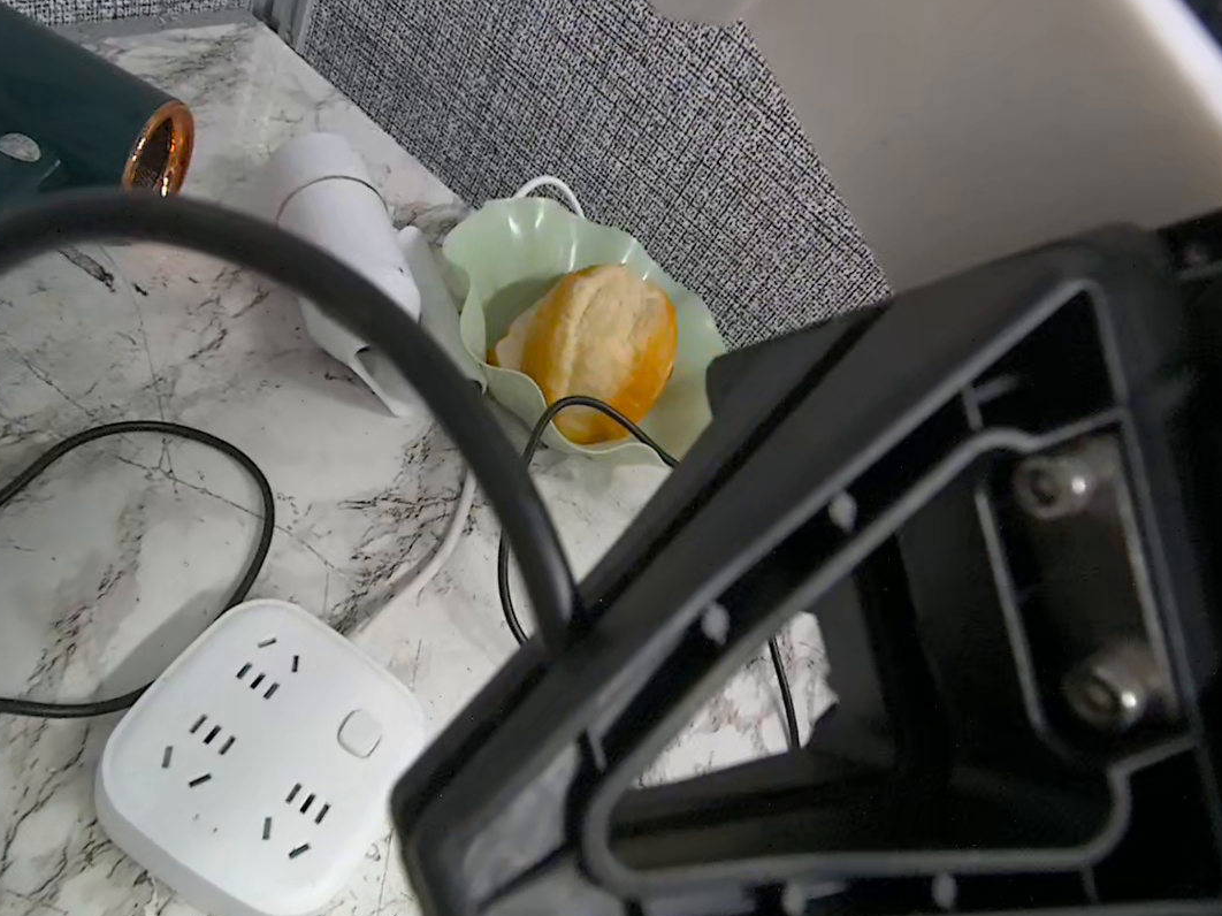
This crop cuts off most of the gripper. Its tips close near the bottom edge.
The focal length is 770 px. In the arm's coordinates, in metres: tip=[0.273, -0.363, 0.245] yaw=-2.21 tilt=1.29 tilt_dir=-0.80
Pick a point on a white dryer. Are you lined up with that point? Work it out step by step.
White dryer: pixel (341, 213)
Spot straight below the gripper: (580, 912)
Gap right in the image: about -0.063 m
Gap up in the image: about 0.360 m
Image right, in the arm's axes = (cos(yaw), sin(yaw)) = (cos(-2.21), sin(-2.21)) = (-0.597, -0.803)
Image up, in the arm's axes = (-sin(yaw), cos(yaw)) = (0.803, -0.597)
Move = gap right * image right + gap up * image up = -0.063 * (-0.597, -0.803) + 0.360 * (0.803, -0.597) = (0.327, -0.164) m
Goal = tip + move = (0.273, -0.363) + (0.327, -0.164) = (0.600, -0.527) m
Length of the move = sqrt(0.327^2 + (-0.164)^2) = 0.366 m
Lined up (within 0.02 m)? 0.366 >= 0.02, so no
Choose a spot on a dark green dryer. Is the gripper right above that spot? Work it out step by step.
Dark green dryer: pixel (24, 96)
Spot straight below the gripper: (580, 912)
Gap right in the image: about -0.209 m
Gap up in the image: about 0.342 m
Image right, in the arm's axes = (cos(yaw), sin(yaw)) = (cos(-2.21), sin(-2.21)) = (-0.597, -0.803)
Image up, in the arm's axes = (-sin(yaw), cos(yaw)) = (0.803, -0.597)
Move = gap right * image right + gap up * image up = -0.209 * (-0.597, -0.803) + 0.342 * (0.803, -0.597) = (0.399, -0.036) m
Goal = tip + move = (0.273, -0.363) + (0.399, -0.036) = (0.672, -0.399) m
Length of the move = sqrt(0.399^2 + (-0.036)^2) = 0.401 m
Lined up (within 0.02 m)? 0.401 >= 0.02, so no
